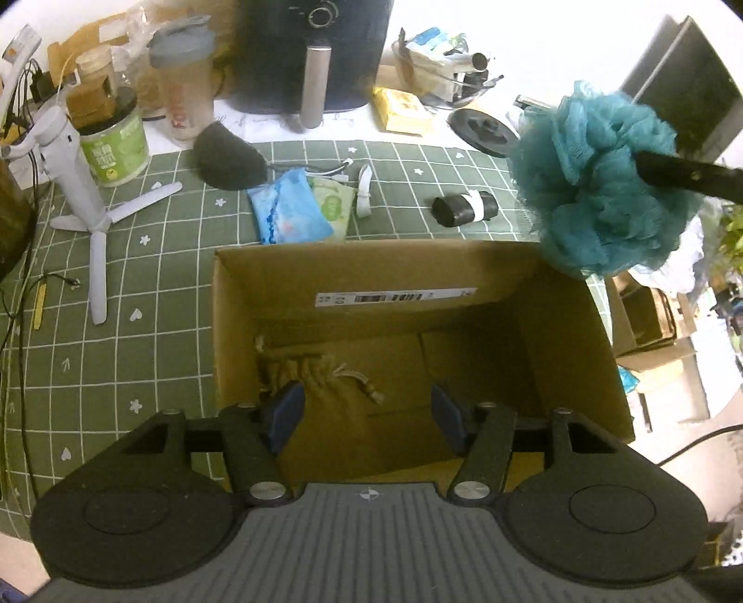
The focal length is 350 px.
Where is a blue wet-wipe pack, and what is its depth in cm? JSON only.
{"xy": [284, 206], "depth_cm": 37.8}
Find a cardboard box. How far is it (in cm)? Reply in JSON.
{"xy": [524, 342], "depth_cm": 30.4}
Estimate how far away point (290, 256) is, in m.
0.197
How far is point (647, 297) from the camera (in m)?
0.615
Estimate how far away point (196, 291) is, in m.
0.338
